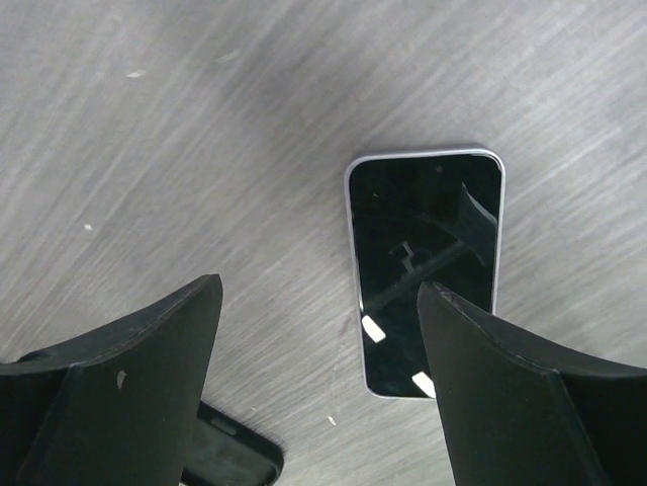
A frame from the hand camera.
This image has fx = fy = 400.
A string stretched from point [335, 388] to point [256, 394] would measure 0.054 m.
The estimated depth of point [256, 394] from the camera is 0.262 m.
From the lens, point [73, 343] is about 0.084 m away.
Along the camera's viewing axis, point [335, 388] is 0.250 m out.
